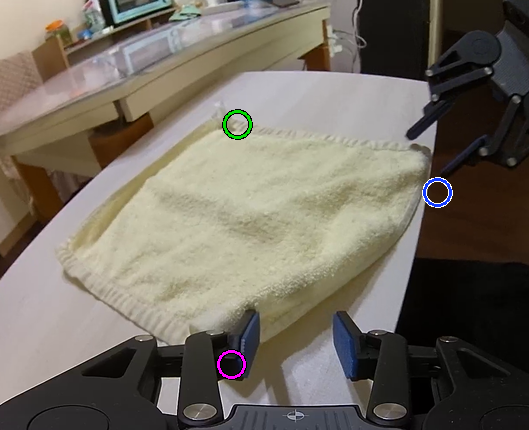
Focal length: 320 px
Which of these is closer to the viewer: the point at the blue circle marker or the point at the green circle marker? the point at the green circle marker
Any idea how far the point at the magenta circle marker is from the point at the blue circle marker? about 52.6 inches
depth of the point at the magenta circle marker about 3.8 inches
